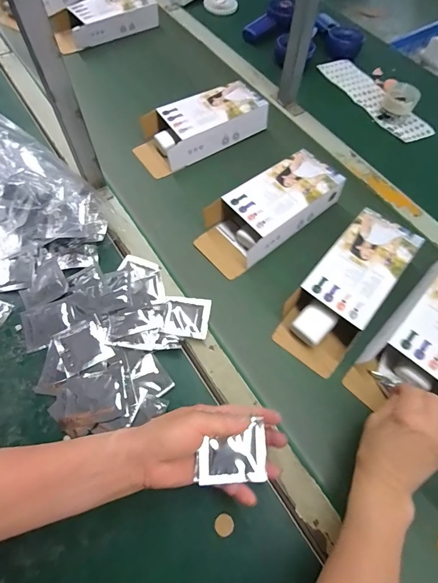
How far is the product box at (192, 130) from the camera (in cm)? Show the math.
Opposite edges: (134, 154), (261, 96)
True span ≈ 27.6 cm
Span in the image = sqrt((261 - 134)^2 + (154 - 96)^2) = 140 px
Focal length ≈ 330 px
Depth = focal length * true span / span in the image = 330 * 27.6 / 140 = 65.1 cm
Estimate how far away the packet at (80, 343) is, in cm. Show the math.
Opposite edges: (58, 362), (107, 338)
True span ≈ 7.5 cm
Span in the image = sqrt((107 - 58)^2 + (362 - 338)^2) = 55 px
Depth = focal length * true span / span in the image = 330 * 7.5 / 55 = 45.0 cm
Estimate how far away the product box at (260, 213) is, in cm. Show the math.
Opposite edges: (204, 256), (327, 164)
True span ≈ 25.8 cm
Span in the image = sqrt((327 - 204)^2 + (256 - 164)^2) = 154 px
Depth = focal length * true span / span in the image = 330 * 25.8 / 154 = 55.3 cm
